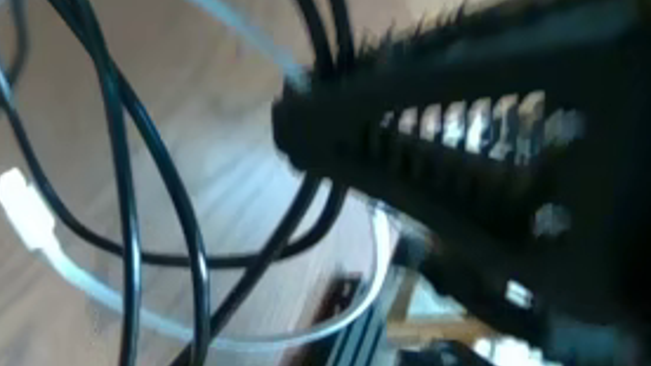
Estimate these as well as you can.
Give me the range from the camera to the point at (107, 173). Maybe 0.418 m.
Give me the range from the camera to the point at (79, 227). Maybe 0.391 m.
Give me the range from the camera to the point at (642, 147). Maybe 0.138 m.
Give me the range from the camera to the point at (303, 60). Maybe 0.640 m.
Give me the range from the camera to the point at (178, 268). Maybe 0.467 m.
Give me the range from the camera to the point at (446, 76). Maybe 0.154 m.
